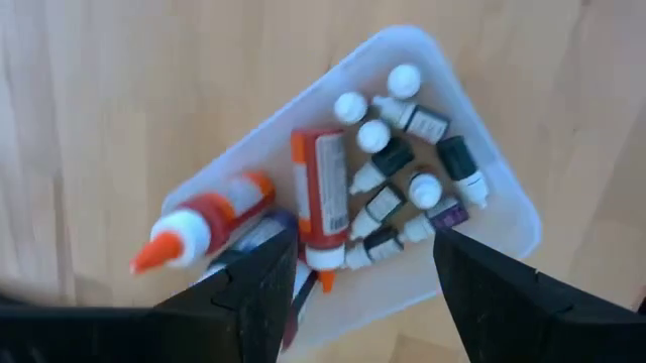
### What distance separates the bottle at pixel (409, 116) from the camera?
The bottle at pixel (409, 116) has a depth from the camera of 198 millimetres.

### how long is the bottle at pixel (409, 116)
The physical length of the bottle at pixel (409, 116) comes to roughly 49 millimetres.

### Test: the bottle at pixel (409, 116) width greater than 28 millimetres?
Nope.

